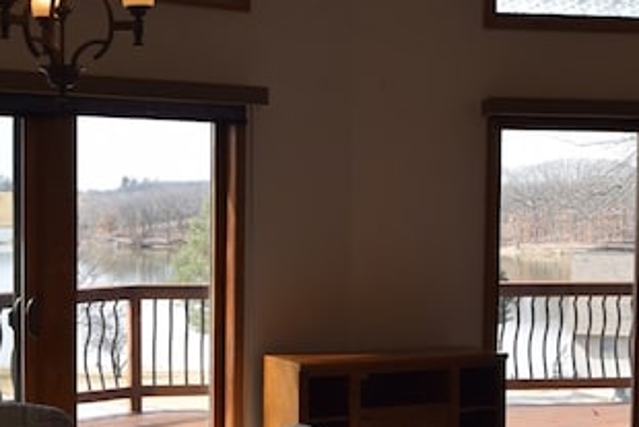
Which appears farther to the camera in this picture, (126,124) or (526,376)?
(526,376)

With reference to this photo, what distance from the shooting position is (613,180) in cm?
643

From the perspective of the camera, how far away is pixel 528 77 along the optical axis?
6193mm

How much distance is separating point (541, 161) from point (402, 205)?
2.68 feet

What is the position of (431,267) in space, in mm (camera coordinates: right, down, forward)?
(549, 263, 6062)

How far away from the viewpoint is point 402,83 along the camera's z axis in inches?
236

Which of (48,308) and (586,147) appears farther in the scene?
(586,147)

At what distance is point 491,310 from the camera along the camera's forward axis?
6199 mm

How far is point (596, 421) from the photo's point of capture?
6513 mm

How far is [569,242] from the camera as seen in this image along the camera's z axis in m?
6.37

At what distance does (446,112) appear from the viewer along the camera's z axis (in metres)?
6.06

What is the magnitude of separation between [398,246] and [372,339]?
0.47m

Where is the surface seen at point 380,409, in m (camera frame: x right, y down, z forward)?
(0.27, 0.88, 5.55)

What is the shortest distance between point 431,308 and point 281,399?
3.23 ft

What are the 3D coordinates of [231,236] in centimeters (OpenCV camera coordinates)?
(-40, 10, 563)

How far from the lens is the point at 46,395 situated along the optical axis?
17.0ft

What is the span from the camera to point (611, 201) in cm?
643

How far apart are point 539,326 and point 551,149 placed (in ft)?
2.99

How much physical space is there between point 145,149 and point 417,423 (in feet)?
5.76

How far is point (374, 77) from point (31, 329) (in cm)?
202
